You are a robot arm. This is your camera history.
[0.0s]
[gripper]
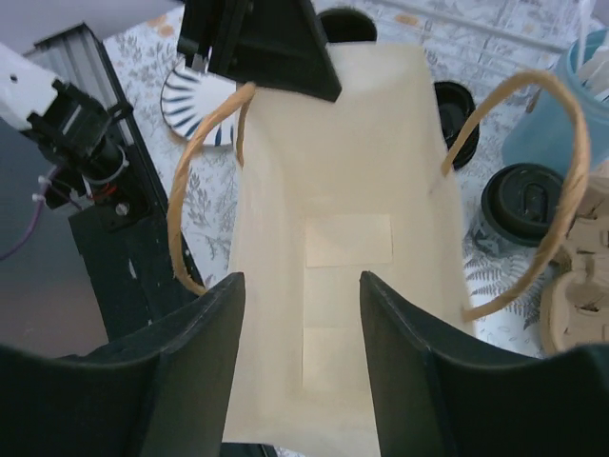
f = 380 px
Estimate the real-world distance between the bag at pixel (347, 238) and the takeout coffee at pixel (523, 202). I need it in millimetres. 184 mm
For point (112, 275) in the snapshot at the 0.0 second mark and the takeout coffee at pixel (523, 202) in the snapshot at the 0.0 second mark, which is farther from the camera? point (112, 275) in the snapshot at the 0.0 second mark
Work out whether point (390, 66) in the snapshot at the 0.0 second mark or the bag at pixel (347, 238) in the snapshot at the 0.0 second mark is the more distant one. the bag at pixel (347, 238) in the snapshot at the 0.0 second mark
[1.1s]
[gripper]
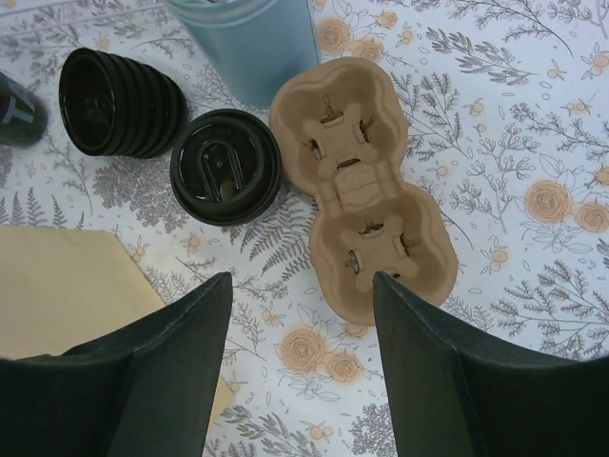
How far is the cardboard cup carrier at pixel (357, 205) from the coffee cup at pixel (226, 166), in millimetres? 105 mm
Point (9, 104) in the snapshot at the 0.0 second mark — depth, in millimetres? 378 mm
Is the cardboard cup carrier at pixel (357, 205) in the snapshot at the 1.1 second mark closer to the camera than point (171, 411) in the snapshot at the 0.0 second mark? no
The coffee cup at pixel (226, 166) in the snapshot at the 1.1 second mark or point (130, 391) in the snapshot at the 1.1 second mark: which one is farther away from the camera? the coffee cup at pixel (226, 166) in the snapshot at the 1.1 second mark
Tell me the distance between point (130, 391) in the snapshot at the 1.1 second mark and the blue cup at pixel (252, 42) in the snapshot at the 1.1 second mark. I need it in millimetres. 268 mm
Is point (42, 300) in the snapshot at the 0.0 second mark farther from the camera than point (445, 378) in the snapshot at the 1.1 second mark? yes
